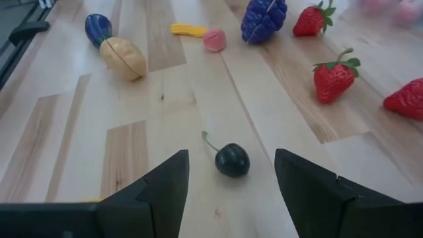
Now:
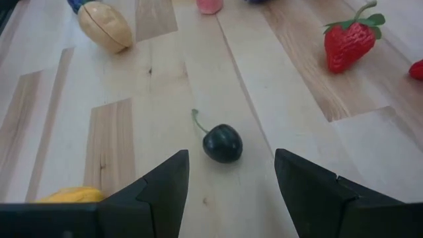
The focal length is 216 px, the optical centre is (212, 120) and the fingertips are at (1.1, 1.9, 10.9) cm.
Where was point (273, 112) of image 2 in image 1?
[274, 135]
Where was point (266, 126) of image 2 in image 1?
[268, 147]
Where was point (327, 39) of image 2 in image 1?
[316, 76]
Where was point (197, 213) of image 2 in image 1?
[210, 223]
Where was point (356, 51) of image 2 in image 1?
[340, 86]
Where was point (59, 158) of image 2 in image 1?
[76, 174]
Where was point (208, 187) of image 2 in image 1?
[220, 200]
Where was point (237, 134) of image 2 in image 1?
[245, 152]
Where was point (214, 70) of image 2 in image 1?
[220, 98]
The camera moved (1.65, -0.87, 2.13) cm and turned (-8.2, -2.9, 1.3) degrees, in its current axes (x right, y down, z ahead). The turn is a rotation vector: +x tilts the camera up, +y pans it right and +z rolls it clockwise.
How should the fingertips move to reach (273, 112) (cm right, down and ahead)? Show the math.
In image 1: (274, 135)
Lens distortion: small
Without the rotation = (274, 135) rotated by (8.2, 2.9, -1.3) degrees = (286, 102)
Shift in x = 286 − 273 = 13 px
Pixels from centre = 286 − 212 = 74 px
Depth = (focal length × move right − pixels from centre × move ahead) / shift = (216 × 1.65 − 74 × 2.13) / 13 = (356.4 − 157.62) / 13 = 198.78 / 13 = 15.3 cm
Right of the camera = (x − centre x) × depth / focal length = (273 − 212) × 15.3 / 216 = 4.3 cm
Down from the camera = (y − centre y) × depth / focal length = (112 − 120) × 15.3 / 216 = -0.6 cm
Offset = (right, down, depth) − fingertips = (4.3, -0.6, 15.3) − (1.1, 1.9, 10.9) = (3.2, -2.5, 4.4) cm
If I closed now, would that point be between the fingertips? no
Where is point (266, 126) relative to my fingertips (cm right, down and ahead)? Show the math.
In image 1: (268, 147)
Lens distortion: small
Without the rotation = (268, 147) rotated by (8.2, 2.9, -1.3) degrees = (280, 115)
Shift in x = 280 − 266 = 14 px
Pixels from centre = 280 − 212 = 68 px
Depth = (focal length × move right − pixels from centre × move ahead) / shift = (216 × 1.65 − 68 × 2.13) / 14 = (356.4 − 144.84) / 14 = 211.56 / 14 = 15.1 cm
Right of the camera = (x − centre x) × depth / focal length = (266 − 212) × 15.1 / 216 = 3.8 cm
Down from the camera = (y − centre y) × depth / focal length = (126 − 120) × 15.1 / 216 = 0.4 cm
Offset = (right, down, depth) − fingertips = (3.8, 0.4, 15.1) − (1.1, 1.9, 10.9) = (2.7, -1.5, 4.2) cm
If I closed now, would that point be between the fingertips? no
